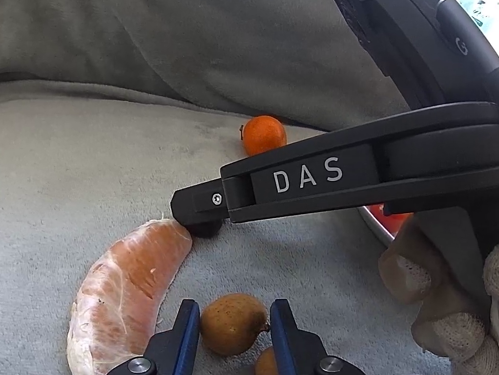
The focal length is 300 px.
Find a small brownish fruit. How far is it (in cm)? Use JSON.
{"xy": [231, 323], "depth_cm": 11.6}
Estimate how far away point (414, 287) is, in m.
0.104
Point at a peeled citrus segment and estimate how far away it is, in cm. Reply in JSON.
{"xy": [122, 290], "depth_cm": 11.8}
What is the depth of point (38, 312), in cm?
11.2
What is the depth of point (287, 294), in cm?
15.9
